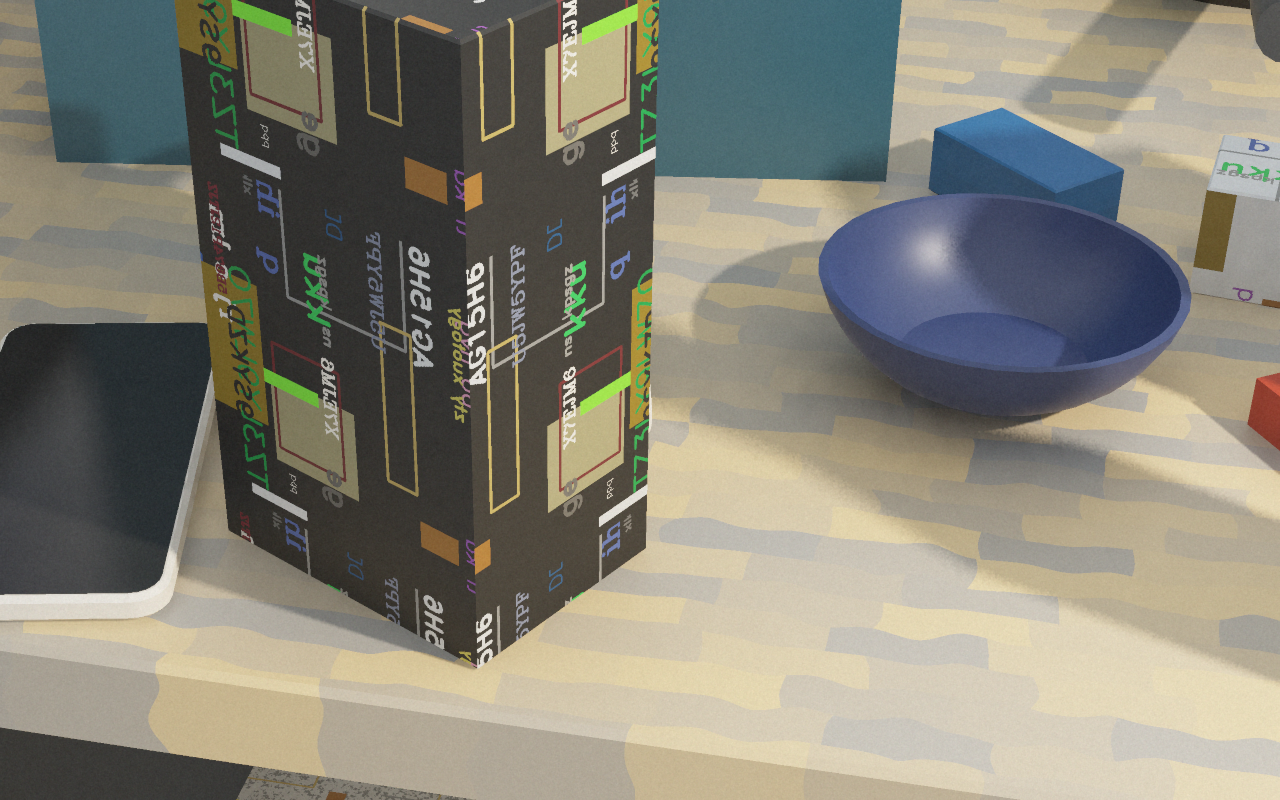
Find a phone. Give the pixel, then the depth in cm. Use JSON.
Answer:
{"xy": [99, 465], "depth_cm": 60.2}

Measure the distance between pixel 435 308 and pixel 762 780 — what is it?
139 millimetres

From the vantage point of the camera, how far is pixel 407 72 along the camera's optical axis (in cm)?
46.7

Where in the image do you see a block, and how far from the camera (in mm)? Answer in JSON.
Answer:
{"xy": [1021, 164], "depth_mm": 738}

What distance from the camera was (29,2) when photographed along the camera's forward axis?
910mm

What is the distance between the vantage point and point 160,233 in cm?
73.7

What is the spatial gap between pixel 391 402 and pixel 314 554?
0.068 metres

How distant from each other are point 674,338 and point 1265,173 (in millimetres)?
201

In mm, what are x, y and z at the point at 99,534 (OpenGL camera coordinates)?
(-144, -36, -574)

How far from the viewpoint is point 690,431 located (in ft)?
2.091

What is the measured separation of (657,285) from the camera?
71.2cm

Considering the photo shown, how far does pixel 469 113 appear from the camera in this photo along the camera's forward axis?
0.463m

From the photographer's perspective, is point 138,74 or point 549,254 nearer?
point 549,254

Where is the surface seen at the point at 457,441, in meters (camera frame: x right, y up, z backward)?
(-0.043, -0.010, -0.508)

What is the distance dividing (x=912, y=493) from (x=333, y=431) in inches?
6.74

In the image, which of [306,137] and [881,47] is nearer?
[306,137]

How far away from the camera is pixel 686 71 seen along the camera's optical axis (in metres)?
0.759

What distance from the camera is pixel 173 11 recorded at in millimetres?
750

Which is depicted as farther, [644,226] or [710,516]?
[710,516]
